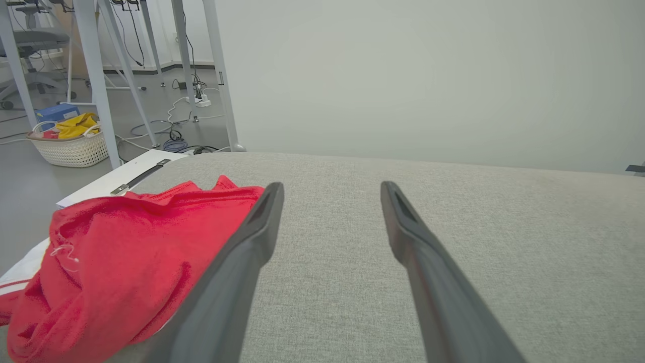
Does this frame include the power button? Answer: No
